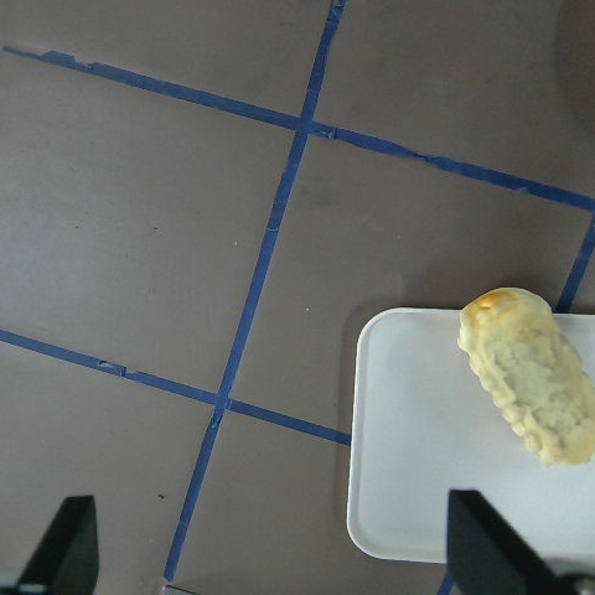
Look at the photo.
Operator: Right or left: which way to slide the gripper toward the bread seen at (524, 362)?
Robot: Right.
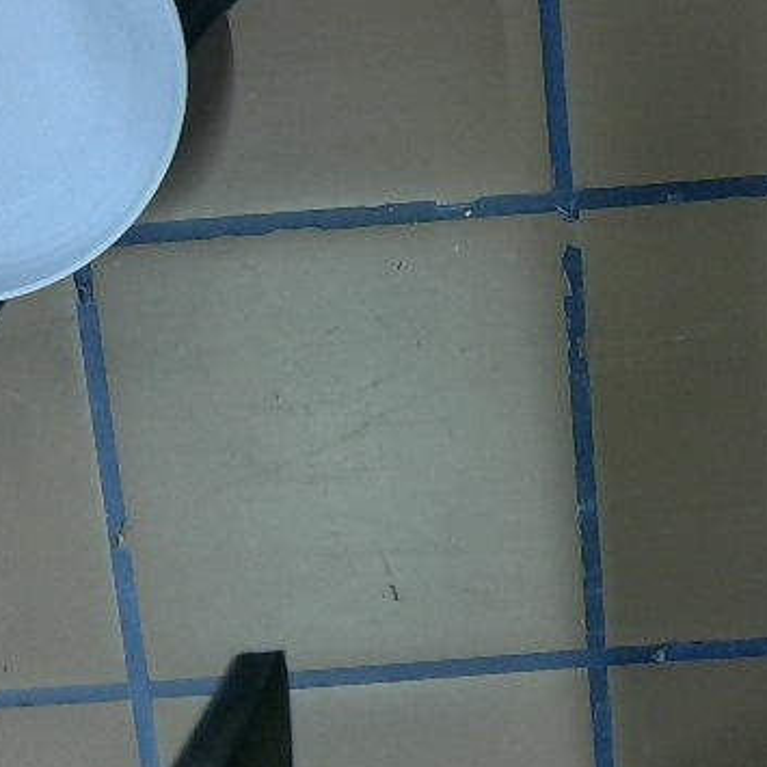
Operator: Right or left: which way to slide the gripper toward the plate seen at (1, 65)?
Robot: Left.
